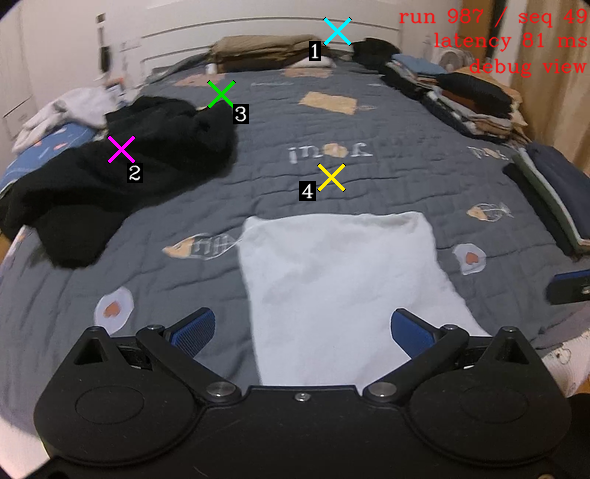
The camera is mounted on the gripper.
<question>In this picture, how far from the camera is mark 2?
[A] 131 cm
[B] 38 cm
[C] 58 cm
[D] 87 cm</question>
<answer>B</answer>
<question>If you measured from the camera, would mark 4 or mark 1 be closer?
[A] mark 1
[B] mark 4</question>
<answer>B</answer>
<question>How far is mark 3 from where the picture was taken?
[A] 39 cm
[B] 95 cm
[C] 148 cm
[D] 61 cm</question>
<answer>B</answer>
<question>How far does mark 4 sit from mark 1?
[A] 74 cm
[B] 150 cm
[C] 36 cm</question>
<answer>B</answer>
